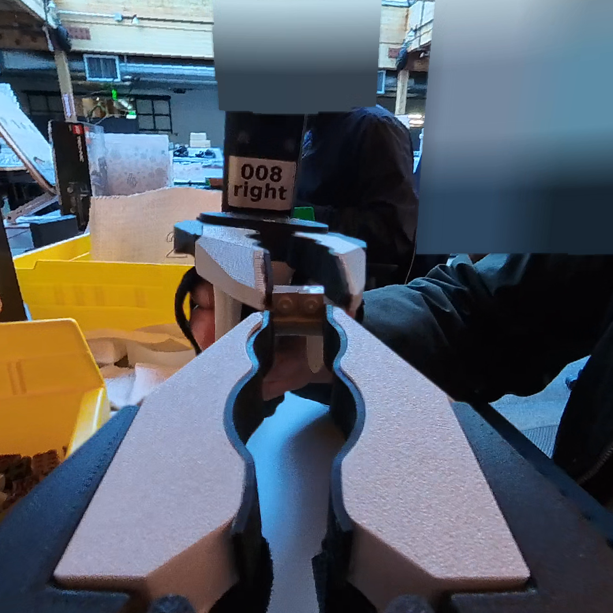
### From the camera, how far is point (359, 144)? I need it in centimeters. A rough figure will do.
About 113 cm

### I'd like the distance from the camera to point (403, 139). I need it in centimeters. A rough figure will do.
About 119 cm

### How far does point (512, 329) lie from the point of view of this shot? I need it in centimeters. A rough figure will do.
About 43 cm

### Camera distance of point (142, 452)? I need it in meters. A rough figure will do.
About 0.08 m

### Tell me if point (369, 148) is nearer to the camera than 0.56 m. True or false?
False

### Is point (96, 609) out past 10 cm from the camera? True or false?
False

